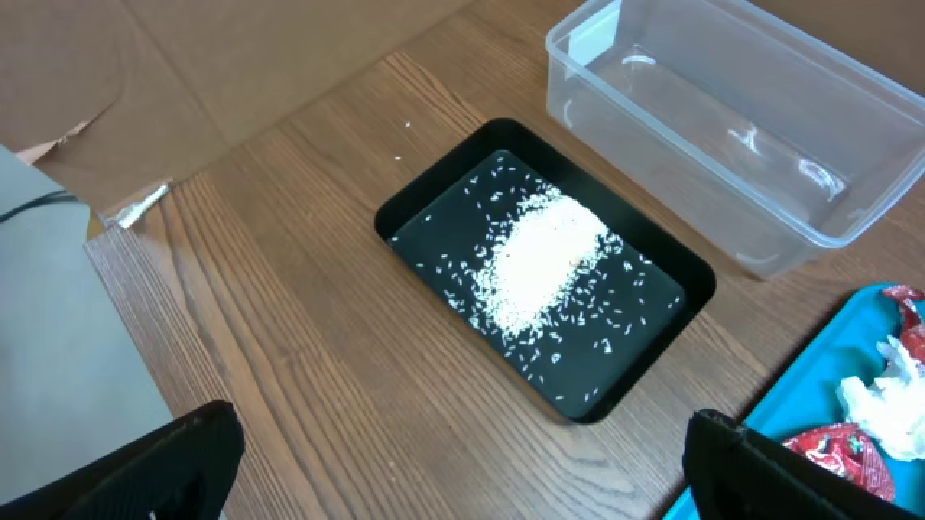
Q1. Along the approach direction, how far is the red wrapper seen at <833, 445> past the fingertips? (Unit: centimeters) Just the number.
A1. 18.7

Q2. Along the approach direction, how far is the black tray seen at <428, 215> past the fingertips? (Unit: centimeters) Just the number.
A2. 38.1

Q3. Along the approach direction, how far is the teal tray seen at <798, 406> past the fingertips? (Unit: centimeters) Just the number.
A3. 22.3

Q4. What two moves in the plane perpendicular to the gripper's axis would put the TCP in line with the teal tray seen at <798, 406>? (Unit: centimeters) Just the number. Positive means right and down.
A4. [27.7, 20.5]

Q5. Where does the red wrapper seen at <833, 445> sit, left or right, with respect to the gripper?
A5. right

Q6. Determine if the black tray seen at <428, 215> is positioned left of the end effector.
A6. Yes

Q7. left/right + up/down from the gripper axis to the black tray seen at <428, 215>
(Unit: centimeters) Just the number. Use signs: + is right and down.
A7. [-3.7, 9.8]

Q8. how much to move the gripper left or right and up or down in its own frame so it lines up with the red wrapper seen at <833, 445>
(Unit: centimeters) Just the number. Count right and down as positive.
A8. [28.2, 21.1]

